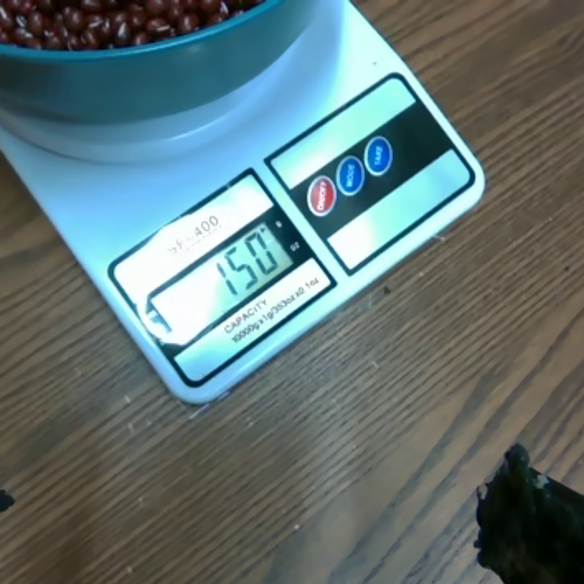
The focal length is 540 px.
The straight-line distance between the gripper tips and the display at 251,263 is 12 centimetres.
